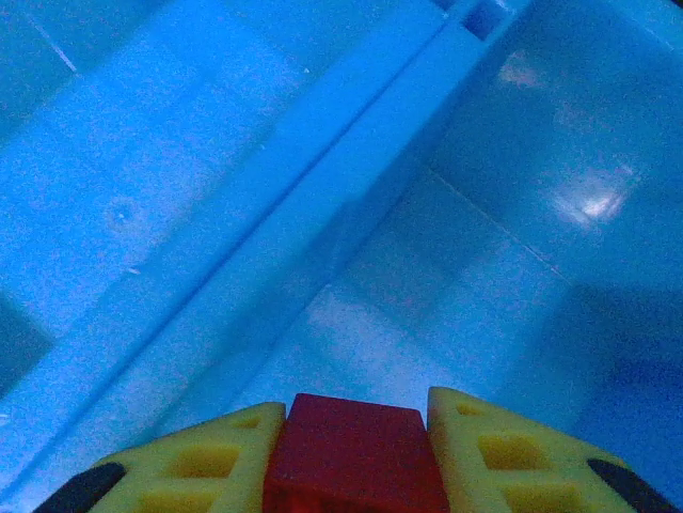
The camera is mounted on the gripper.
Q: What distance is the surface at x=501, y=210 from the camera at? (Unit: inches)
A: 7.4
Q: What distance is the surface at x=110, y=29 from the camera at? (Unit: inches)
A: 7.7
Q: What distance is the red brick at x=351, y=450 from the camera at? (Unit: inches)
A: 2.9
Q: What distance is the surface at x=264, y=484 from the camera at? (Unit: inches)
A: 2.5
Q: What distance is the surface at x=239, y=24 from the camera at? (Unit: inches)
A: 8.2
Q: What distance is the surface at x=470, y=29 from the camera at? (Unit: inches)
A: 3.8
